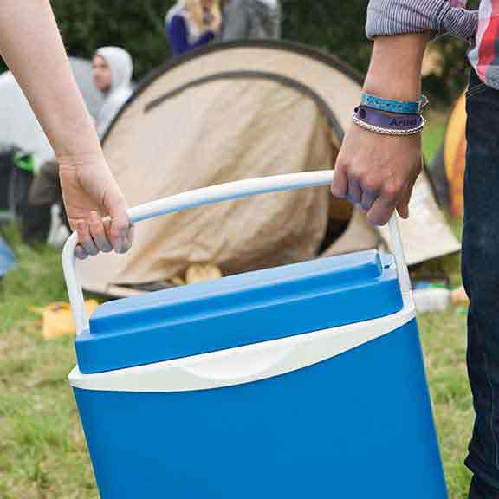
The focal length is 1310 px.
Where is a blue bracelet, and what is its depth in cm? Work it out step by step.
Location: (393, 104)
Opposite edges: (361, 100), (424, 106)
Apparent span = sqrt((424 - 361)^2 + (106 - 100)^2) = 63 px
Actual span ≈ 7.1 cm
Depth = focal length * actual span / apparent span = 1310 * 7.1 / 63 = 147.6 cm
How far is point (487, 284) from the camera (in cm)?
144.3
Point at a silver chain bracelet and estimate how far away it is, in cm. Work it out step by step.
Location: (388, 129)
Opposite edges: (353, 121), (422, 129)
Apparent span = sqrt((422 - 353)^2 + (129 - 121)^2) = 69 px
Actual span ≈ 7.8 cm
Depth = focal length * actual span / apparent span = 1310 * 7.8 / 69 = 148.1 cm
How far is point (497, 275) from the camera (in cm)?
143.2
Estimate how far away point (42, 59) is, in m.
1.532
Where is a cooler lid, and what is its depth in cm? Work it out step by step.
Location: (239, 310)
Opposite edges: (75, 344), (395, 279)
Apparent span = sqrt((395 - 75)^2 + (344 - 279)^2) = 327 px
Actual span ≈ 37.6 cm
Depth = focal length * actual span / apparent span = 1310 * 37.6 / 327 = 150.6 cm
